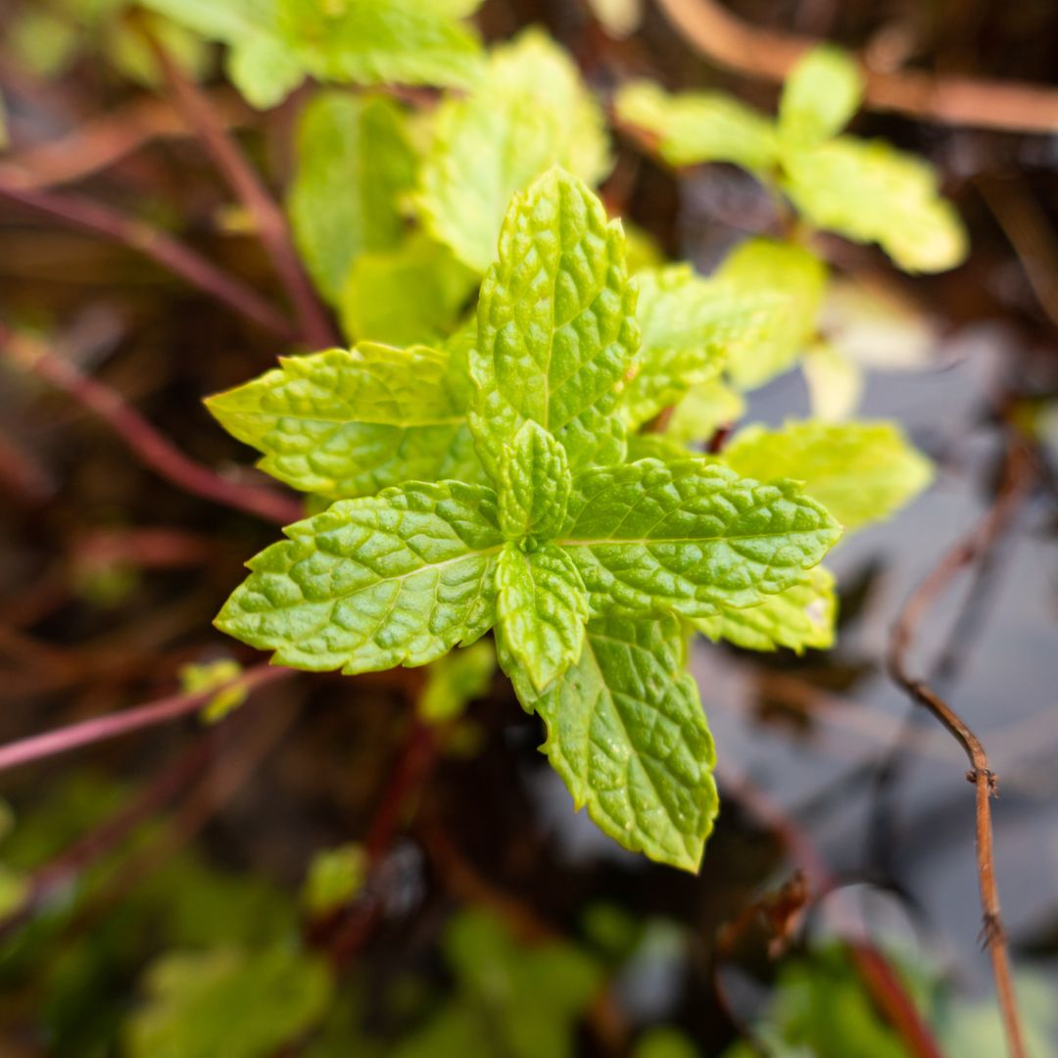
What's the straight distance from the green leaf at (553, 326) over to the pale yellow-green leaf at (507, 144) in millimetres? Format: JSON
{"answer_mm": 43}
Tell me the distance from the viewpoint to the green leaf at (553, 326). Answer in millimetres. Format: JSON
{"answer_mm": 129}
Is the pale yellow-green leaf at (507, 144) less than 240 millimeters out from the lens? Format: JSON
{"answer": true}
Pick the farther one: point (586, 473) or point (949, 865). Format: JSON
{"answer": "point (949, 865)"}
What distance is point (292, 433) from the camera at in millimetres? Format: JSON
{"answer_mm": 132}
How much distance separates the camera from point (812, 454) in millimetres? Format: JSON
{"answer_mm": 150}
